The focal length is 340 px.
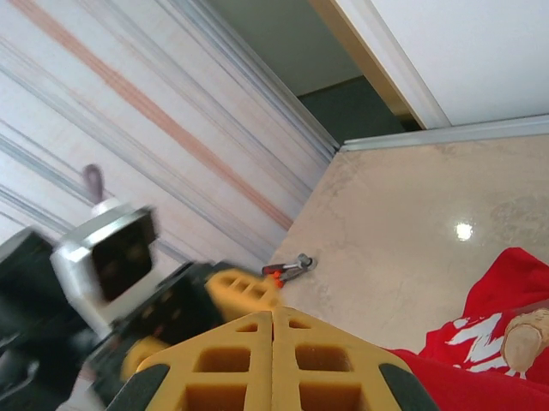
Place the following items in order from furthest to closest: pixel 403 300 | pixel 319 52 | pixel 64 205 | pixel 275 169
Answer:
pixel 319 52 → pixel 275 169 → pixel 64 205 → pixel 403 300

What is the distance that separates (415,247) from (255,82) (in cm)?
54.7

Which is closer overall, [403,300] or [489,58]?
[403,300]

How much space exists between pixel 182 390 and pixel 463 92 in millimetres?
754

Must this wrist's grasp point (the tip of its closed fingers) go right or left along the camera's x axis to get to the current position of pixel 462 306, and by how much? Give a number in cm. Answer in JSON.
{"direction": "right", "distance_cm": 24.9}

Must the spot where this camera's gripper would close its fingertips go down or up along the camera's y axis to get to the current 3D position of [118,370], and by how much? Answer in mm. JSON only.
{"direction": "down", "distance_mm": 52}

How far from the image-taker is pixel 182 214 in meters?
0.782

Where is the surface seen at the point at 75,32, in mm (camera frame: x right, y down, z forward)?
(-383, -331, 649)

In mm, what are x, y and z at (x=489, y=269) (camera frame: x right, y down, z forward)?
(282, 86, 436)

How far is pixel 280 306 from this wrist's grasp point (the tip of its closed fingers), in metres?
0.115

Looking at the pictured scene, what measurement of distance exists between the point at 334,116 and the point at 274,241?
216.8 centimetres

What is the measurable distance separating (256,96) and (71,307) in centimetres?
70.6

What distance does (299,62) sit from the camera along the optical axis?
3.191 m

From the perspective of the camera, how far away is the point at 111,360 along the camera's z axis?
180mm

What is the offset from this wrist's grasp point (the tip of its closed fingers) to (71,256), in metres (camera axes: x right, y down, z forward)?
(-0.106, -0.006, 0.082)

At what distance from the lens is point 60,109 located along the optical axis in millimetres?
649

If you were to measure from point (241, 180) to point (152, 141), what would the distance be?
0.229 m

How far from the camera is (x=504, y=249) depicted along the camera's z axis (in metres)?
0.446

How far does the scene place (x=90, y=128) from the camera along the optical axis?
26.62 inches

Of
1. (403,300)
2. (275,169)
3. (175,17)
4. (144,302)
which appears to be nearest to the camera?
(144,302)

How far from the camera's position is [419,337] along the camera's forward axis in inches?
17.90

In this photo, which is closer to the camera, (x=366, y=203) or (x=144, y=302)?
(x=144, y=302)

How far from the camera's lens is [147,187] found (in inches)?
29.09

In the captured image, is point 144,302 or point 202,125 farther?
point 202,125

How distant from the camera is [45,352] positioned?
0.836 ft

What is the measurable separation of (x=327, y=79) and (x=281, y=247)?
271.7 centimetres

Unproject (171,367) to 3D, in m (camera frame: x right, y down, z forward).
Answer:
(-0.019, 0.031, 0.063)
